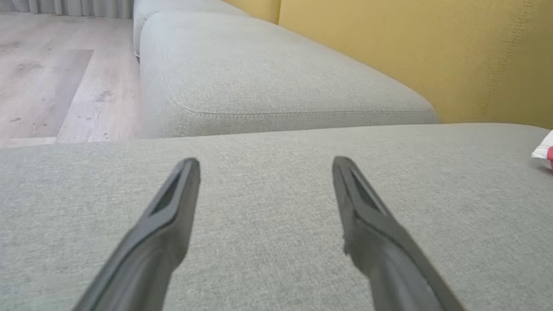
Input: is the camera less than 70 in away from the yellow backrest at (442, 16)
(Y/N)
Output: Y
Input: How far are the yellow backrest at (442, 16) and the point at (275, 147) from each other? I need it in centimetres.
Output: About 61.6 cm
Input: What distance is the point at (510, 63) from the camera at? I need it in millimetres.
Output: About 633 mm
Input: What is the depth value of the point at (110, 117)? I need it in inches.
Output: About 46.6 in
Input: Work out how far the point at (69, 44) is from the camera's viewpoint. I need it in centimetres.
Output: About 200.9 cm
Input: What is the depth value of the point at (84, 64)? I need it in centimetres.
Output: About 167.7 cm
